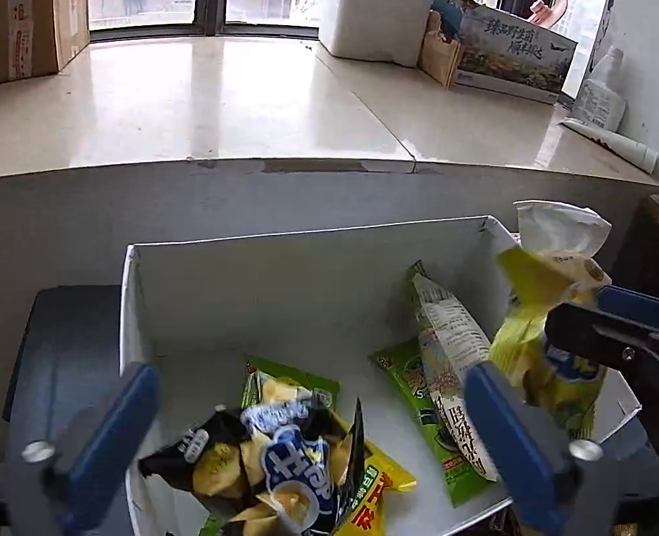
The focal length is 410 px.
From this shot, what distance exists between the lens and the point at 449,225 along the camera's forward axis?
317 mm

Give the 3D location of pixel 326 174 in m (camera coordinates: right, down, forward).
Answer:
(-0.003, -0.081, 0.348)

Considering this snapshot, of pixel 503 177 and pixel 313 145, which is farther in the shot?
pixel 503 177

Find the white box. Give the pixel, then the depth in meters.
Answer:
(302, 284), 0.299 meters

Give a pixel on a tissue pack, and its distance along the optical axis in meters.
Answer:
(563, 227), 0.349 meters

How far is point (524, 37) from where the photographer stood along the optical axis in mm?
599

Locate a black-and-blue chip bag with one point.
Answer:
(272, 476)

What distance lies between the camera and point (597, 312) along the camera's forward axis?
13.2cm

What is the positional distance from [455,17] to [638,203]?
44.0cm

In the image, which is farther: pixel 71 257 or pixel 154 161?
pixel 71 257

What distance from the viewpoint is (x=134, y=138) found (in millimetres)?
322

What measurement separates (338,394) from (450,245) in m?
0.15

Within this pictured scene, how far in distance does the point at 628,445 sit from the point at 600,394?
16.4 centimetres

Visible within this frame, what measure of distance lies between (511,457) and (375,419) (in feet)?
0.75

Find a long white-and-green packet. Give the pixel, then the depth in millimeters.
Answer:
[447,383], 288 millimeters

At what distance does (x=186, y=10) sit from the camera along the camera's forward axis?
66.9 cm

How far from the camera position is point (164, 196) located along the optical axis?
1.042ft

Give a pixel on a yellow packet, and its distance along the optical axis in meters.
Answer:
[375,512], 0.225 meters

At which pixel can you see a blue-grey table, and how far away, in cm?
[57,376], 27.5 cm

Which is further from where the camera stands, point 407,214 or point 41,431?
point 407,214

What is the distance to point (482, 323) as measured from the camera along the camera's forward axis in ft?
1.15

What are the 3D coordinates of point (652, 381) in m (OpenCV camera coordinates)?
(0.110, 0.039, 0.101)

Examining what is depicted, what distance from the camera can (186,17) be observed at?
2.225 ft
